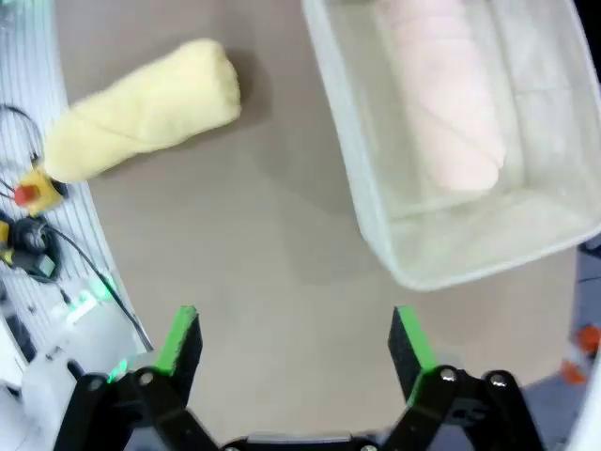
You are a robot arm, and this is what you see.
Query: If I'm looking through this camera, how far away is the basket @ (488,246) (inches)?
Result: It's 10.1 in away.
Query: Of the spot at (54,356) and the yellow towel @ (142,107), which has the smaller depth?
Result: The yellow towel @ (142,107), I think.
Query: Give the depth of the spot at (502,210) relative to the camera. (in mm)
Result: I'd say 297 mm.
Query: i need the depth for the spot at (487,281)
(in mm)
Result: Looks like 361 mm.
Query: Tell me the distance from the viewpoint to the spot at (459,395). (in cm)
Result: Its depth is about 8.8 cm.
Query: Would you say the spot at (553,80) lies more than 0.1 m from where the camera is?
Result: yep
